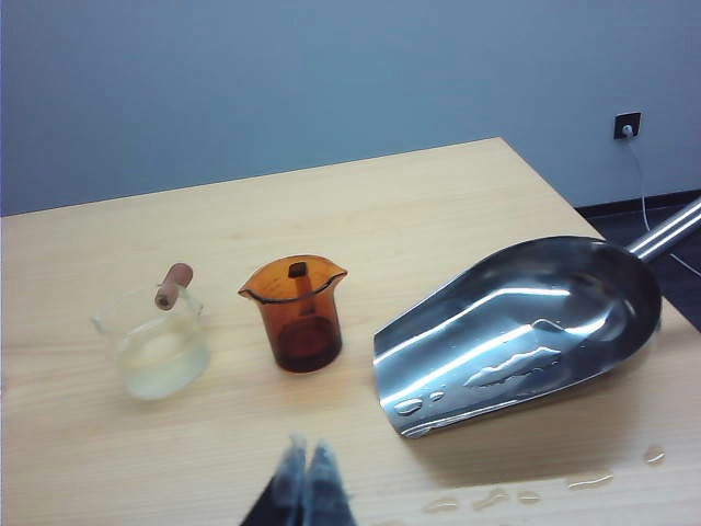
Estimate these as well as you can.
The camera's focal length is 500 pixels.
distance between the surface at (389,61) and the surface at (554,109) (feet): 2.0
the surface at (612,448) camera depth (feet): 0.8
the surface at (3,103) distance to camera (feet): 5.2
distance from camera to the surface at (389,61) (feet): 5.2
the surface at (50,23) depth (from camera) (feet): 4.8
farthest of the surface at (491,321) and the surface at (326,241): surface at (326,241)
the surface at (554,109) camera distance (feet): 5.8
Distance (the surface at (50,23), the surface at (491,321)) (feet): 5.5
